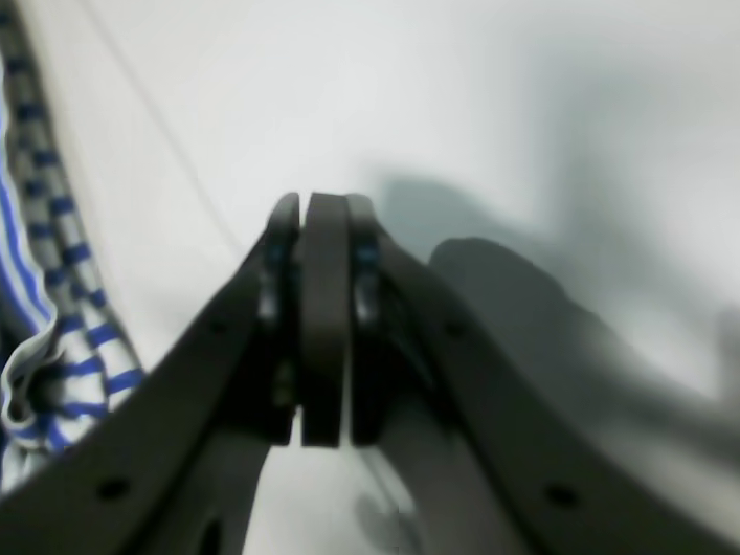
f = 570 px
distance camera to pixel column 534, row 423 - 0.069 m.
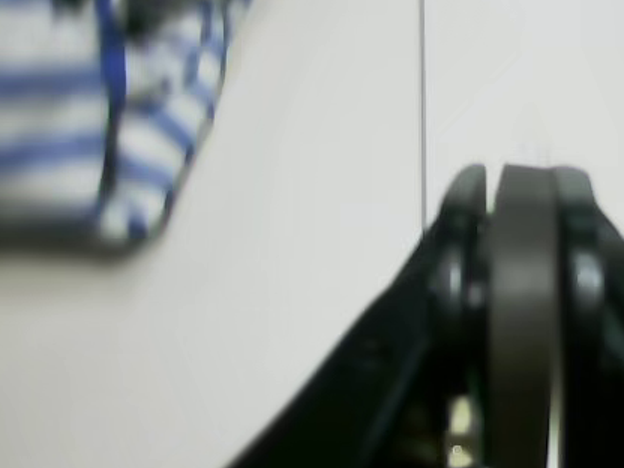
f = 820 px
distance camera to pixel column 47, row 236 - 0.244 m.
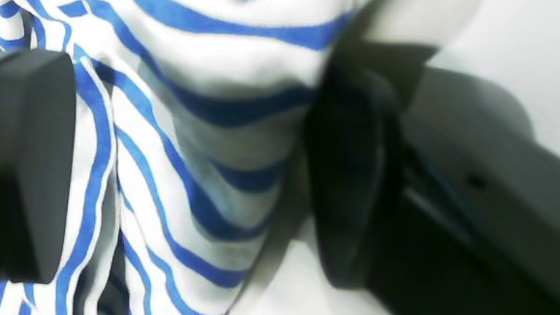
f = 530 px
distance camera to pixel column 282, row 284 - 0.116 m.
